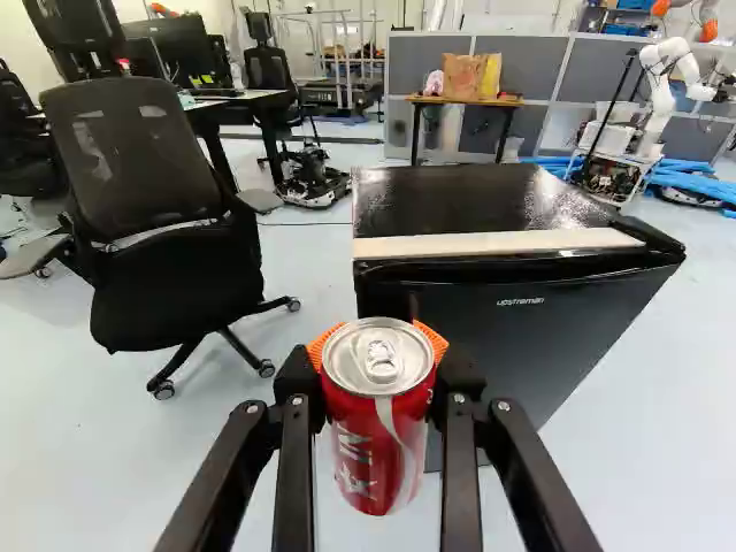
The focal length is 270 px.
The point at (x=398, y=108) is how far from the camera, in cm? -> 313.8 centimetres
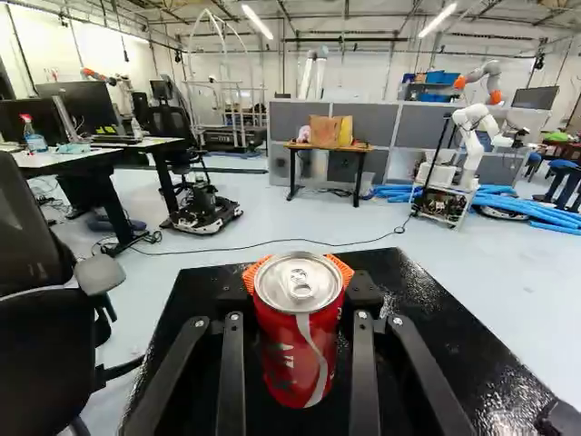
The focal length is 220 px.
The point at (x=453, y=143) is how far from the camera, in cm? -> 262.2 centimetres
